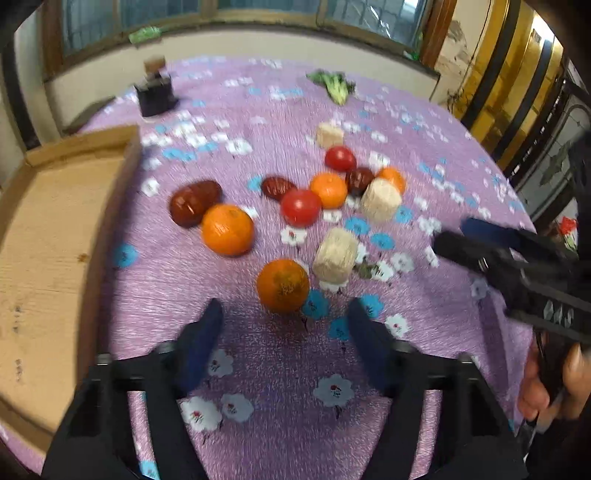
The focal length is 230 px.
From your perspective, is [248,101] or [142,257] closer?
[142,257]

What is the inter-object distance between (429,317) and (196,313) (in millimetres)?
172

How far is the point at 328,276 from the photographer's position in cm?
15.0

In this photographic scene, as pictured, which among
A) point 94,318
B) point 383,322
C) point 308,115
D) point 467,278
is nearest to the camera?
point 94,318

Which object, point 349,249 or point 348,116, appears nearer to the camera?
point 349,249

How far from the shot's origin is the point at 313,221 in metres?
0.171

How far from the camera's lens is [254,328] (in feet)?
0.432

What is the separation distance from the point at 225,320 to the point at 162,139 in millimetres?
226

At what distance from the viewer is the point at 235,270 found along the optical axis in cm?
15.1

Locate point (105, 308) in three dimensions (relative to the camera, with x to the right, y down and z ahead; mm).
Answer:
(-126, 47, 119)

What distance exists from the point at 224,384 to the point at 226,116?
0.299 meters

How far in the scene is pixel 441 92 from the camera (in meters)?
0.951

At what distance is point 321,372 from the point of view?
0.121 m

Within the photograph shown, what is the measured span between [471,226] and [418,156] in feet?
0.605

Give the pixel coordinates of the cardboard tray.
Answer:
[44, 236]

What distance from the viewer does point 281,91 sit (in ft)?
1.120

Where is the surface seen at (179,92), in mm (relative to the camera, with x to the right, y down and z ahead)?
(-189, -270, 314)

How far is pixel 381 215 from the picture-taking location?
181 mm
